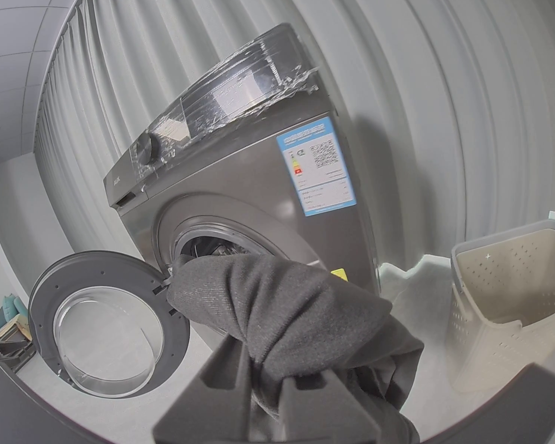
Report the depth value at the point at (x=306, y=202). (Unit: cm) 25.3cm.
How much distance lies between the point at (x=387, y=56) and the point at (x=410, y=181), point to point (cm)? 48.1cm.
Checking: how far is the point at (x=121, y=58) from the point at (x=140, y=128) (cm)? 49.7cm.
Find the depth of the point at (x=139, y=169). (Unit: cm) 32.7cm.
